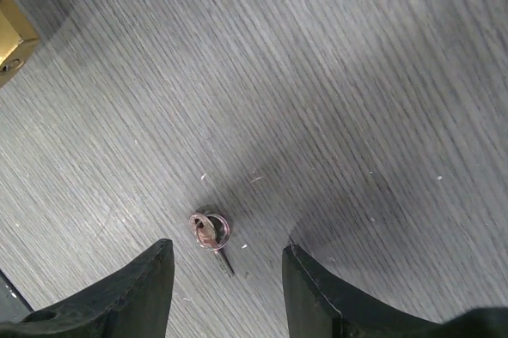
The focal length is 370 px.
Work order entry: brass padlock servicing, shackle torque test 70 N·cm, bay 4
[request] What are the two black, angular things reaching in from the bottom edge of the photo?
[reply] Gripper fingers
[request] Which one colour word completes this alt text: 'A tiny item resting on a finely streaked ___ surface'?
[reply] Grey
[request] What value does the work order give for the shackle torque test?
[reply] 70 N·cm
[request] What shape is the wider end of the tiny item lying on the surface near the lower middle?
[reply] It is round, like a ring.
[request] Where along the depth axis is the little key near x=211, y=232, counting from the camera in centimetres? Digits only.
[reply] 16.0
